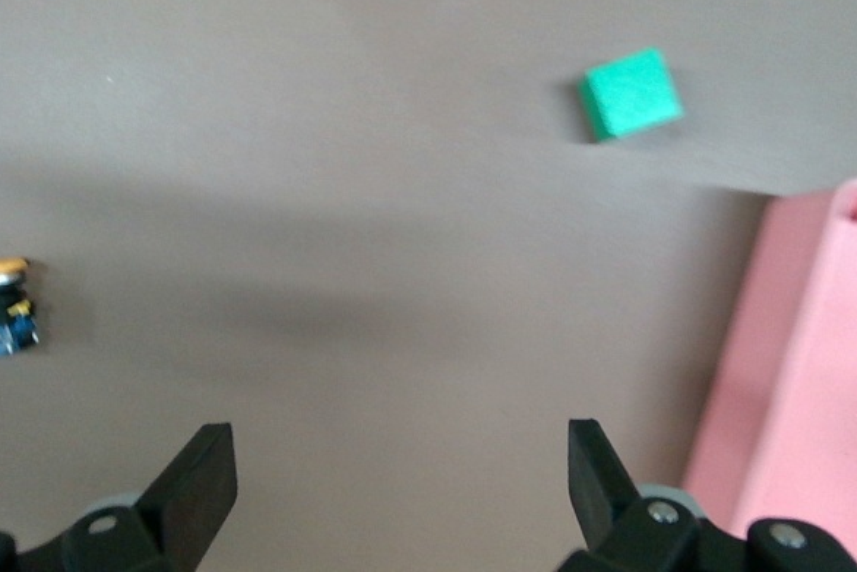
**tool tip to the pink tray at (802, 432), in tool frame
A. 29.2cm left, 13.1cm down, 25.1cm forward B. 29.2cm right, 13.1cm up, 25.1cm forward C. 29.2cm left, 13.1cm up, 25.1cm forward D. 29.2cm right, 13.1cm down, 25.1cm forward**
D

